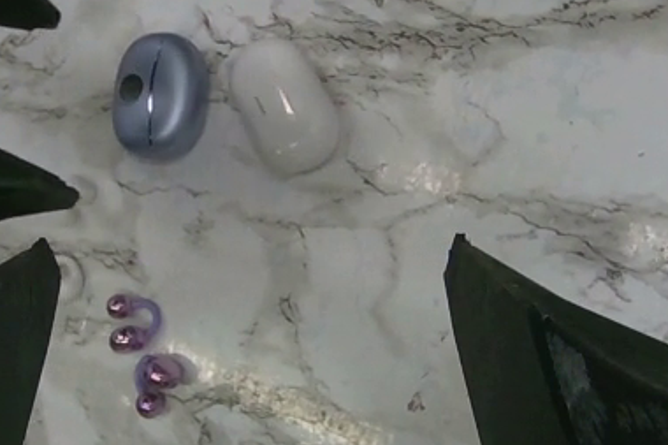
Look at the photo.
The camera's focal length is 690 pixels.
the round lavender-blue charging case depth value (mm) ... 331
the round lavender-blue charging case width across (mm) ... 47
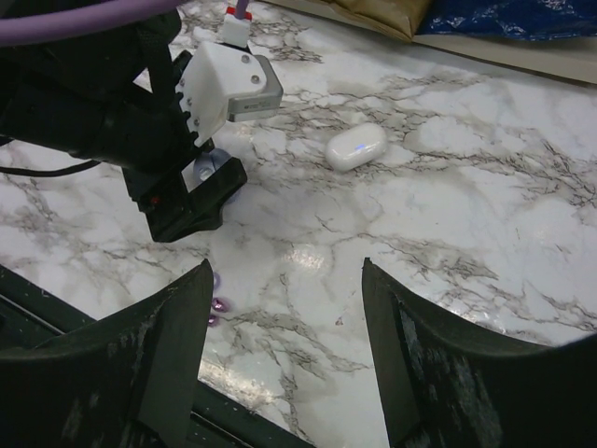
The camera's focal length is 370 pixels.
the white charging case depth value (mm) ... 375
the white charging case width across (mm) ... 38
